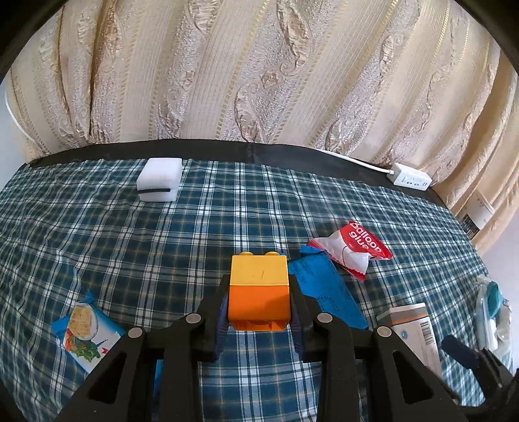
What does the yellow-and-orange toy brick at (258, 289) measure across? Side to side, the width of the yellow-and-orange toy brick at (258, 289) is about 0.031 m.
What's the z-distance of the white box at (409, 321) from the camera? The depth of the white box at (409, 321) is 0.132 m.
